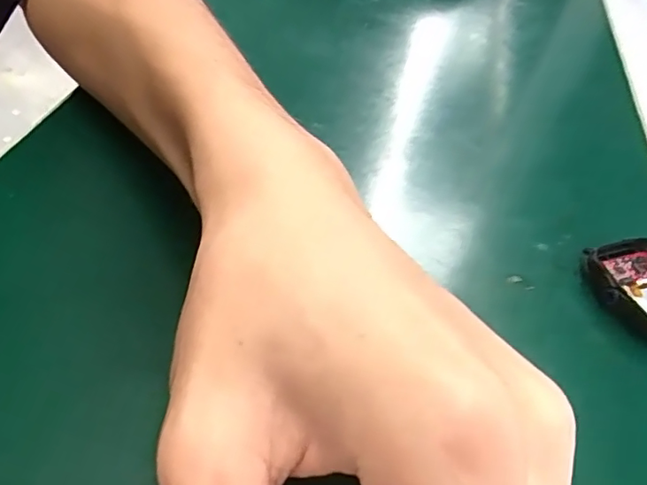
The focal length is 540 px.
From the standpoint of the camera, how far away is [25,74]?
5.309 ft

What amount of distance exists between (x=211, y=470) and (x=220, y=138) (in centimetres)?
9.3

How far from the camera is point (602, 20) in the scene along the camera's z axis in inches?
20.98

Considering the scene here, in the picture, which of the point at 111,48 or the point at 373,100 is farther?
the point at 373,100

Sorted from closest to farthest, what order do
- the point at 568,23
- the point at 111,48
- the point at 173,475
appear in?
the point at 173,475 → the point at 111,48 → the point at 568,23

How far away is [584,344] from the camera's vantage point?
214mm

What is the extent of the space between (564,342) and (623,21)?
44.1cm

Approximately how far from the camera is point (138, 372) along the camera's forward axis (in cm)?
17.5

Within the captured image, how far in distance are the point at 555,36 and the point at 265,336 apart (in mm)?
572

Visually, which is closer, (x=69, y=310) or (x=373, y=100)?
(x=69, y=310)

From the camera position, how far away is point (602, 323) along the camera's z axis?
0.694 ft

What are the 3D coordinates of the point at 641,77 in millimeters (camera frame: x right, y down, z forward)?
(346, -180, 595)

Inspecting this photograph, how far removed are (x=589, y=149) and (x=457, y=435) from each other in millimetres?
722

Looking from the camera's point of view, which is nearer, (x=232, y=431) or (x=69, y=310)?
(x=232, y=431)

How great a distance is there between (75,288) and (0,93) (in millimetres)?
1633

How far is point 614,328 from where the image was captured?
0.209 m

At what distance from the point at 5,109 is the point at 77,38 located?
4.891ft

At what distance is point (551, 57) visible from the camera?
1.978 feet

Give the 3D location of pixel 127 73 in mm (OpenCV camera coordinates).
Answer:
(-76, -65, 210)

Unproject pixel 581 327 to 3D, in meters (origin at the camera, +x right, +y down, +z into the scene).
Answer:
(0.102, 0.034, 0.215)

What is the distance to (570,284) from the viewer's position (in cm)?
22.5

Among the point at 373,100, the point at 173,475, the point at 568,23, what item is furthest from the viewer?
the point at 568,23

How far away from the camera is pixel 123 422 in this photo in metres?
0.163
